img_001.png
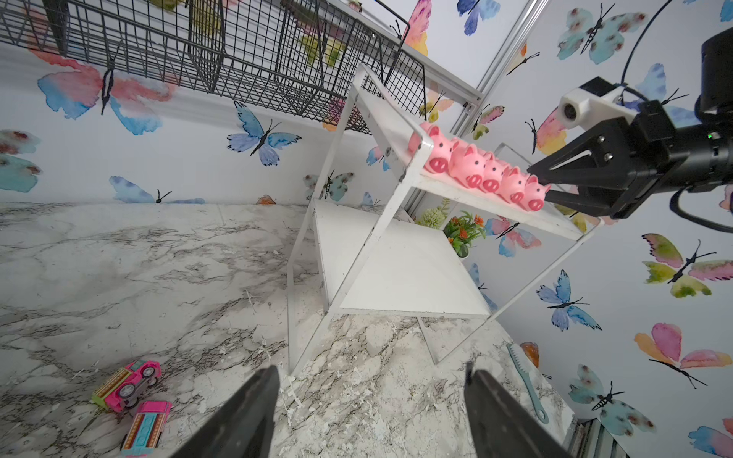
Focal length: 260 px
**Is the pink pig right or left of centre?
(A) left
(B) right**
B

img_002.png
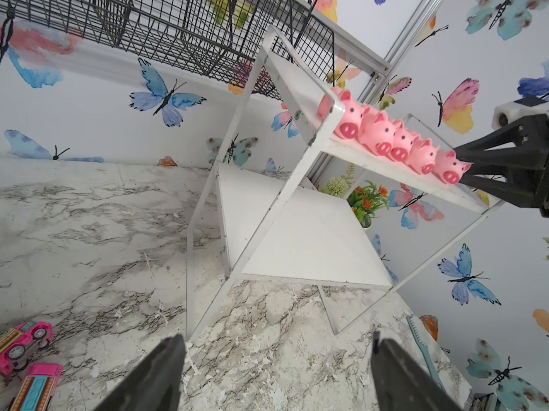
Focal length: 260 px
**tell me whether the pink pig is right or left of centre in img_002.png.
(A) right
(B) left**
A

